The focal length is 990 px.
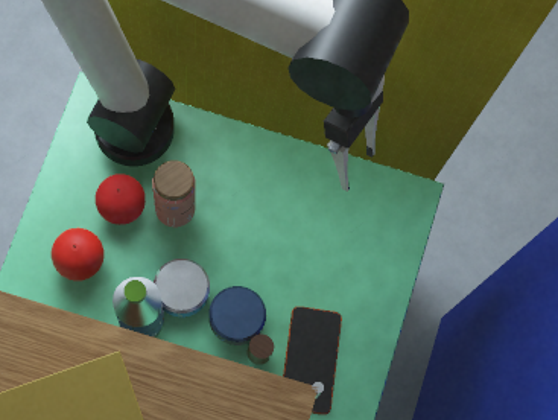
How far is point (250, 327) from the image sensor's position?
145.0 cm

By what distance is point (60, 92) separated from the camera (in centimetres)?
239.6

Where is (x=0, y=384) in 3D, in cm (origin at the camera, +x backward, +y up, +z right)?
(-88.1, -16.0, -25.6)

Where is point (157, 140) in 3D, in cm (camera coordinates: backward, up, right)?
(-153.2, 10.8, -18.8)

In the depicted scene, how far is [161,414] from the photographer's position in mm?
886

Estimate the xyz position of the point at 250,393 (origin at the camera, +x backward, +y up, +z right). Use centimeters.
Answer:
(-90.0, -16.8, -2.6)

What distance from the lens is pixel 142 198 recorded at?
4.860 ft

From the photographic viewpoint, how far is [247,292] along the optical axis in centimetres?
146.7

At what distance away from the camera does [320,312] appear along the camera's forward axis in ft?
4.90

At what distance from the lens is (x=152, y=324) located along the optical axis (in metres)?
1.38

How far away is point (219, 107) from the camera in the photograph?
179.3 cm

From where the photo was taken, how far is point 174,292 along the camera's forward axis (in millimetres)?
1457
